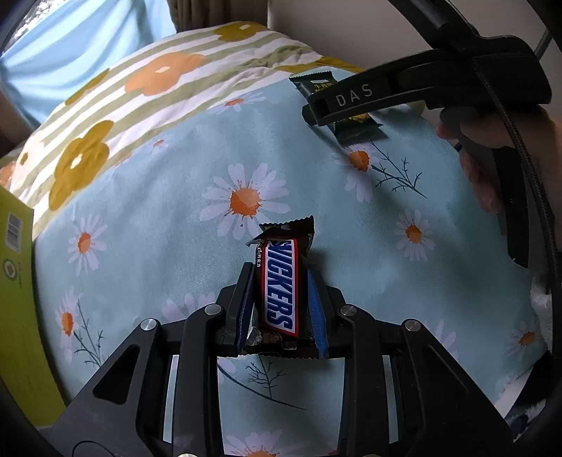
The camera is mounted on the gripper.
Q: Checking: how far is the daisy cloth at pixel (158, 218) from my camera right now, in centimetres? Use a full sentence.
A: The camera is separated from the daisy cloth at pixel (158, 218) by 13.6 cm.
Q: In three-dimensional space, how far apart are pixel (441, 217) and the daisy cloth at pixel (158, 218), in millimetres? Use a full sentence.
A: The distance from pixel (441, 217) to the daisy cloth at pixel (158, 218) is 213 mm.
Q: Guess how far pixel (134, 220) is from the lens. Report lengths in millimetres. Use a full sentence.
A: The depth of pixel (134, 220) is 133 mm.
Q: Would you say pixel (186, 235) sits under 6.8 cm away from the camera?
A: No.
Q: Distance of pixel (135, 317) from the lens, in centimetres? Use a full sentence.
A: Pixel (135, 317) lies at roughly 10.4 cm from the camera.
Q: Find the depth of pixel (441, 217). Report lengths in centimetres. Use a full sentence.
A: Pixel (441, 217) has a depth from the camera of 13.5 cm.
